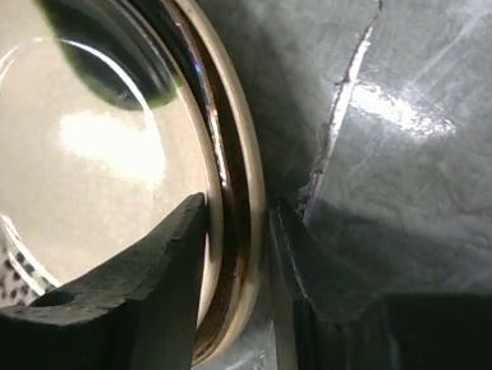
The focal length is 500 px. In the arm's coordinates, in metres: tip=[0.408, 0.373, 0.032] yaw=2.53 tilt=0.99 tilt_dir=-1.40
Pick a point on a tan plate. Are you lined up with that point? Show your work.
Tan plate: at (248, 263)
Where the gripper would land if it went straight down: (267, 198)
Gap right in the picture: about 0.010 m (measured in the arm's xy plane; from this camera angle, the point appears left of the landing spot)
Gap up in the picture: about -0.013 m
Picture right, in the arm's axes = (cos(yaw), sin(yaw)) = (cos(2.53), sin(2.53)) = (-0.819, 0.574)
Picture up, in the arm's axes = (-sin(yaw), cos(yaw)) = (-0.574, -0.819)
Move = gap right * picture right + gap up * picture up = 0.010 * (-0.819, 0.574) + (-0.013) * (-0.574, -0.819) = (-0.001, 0.016) m
Target = tip + move = (0.408, 0.373) + (-0.001, 0.016) = (0.407, 0.389) m
Distance to move = sqrt((-0.001)^2 + 0.016^2) = 0.016 m
Lined up (within 0.02 m)? 0.016 < 0.02, so yes
